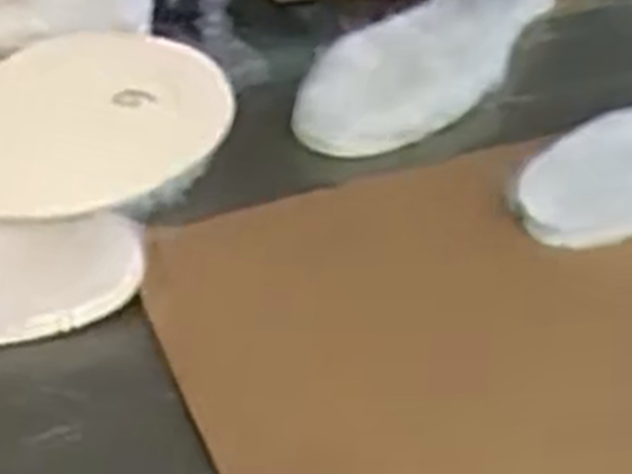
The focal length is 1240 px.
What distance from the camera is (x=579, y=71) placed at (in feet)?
2.596

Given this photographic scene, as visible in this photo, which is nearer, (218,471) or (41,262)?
(218,471)

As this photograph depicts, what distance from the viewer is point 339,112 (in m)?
0.715

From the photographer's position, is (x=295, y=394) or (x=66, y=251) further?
(x=66, y=251)

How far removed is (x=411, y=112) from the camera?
732 mm

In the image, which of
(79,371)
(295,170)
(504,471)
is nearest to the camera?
(504,471)

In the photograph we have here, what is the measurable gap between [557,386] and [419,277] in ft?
0.289

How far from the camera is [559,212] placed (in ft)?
2.126

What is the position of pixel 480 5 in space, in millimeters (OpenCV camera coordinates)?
(110, -154, 824)

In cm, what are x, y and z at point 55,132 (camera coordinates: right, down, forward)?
(-13.6, -5.4, 64.8)

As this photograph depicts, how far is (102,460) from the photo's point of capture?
54.7cm

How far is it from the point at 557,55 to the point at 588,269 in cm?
22.7

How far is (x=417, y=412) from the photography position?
0.546 metres

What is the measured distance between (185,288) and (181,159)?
0.255 feet

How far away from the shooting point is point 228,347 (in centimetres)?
57.6

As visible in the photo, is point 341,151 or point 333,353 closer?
point 333,353

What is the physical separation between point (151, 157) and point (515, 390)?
0.753ft

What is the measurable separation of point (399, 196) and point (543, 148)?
0.099 meters

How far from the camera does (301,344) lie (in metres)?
0.573

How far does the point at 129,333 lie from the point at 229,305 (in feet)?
0.168

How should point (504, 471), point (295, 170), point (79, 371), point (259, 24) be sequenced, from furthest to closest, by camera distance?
point (259, 24) → point (295, 170) → point (79, 371) → point (504, 471)

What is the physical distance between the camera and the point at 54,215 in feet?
2.111

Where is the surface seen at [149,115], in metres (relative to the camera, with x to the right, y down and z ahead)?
(-0.089, -0.065, 0.662)
